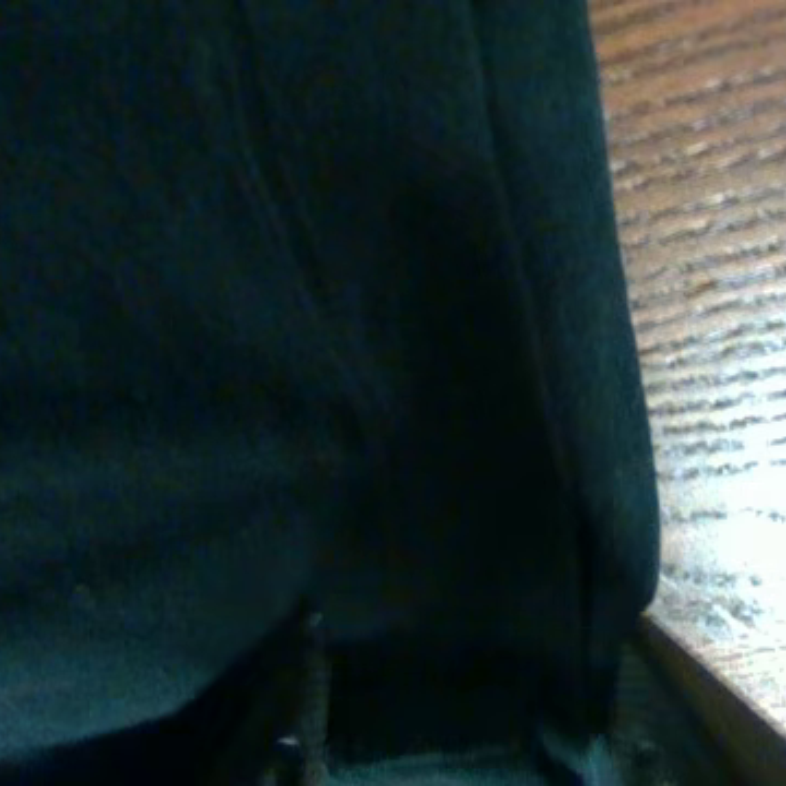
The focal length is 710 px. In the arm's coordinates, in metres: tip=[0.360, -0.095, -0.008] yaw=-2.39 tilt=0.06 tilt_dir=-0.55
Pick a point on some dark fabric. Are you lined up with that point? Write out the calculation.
Dark fabric: pixel (208, 370)
Where the gripper would land: (466, 642)
Offset right in the picture: about -0.031 m
Offset up in the picture: about 0.039 m
Picture right, in the arm's axes = (cos(yaw), sin(yaw)) = (cos(-2.39), sin(-2.39)) = (-0.731, -0.683)
Picture up, in the arm's axes = (-sin(yaw), cos(yaw)) = (0.683, -0.731)
Move = offset right * picture right + offset up * picture up = -0.031 * (-0.731, -0.683) + 0.039 * (0.683, -0.731) = (0.049, -0.007) m
Goal = tip + move = (0.360, -0.095) + (0.049, -0.007) = (0.409, -0.102) m
Length of the move = sqrt(0.049^2 + (-0.007)^2) = 0.049 m
Lined up (within 0.02 m)? 0.049 >= 0.02, so no
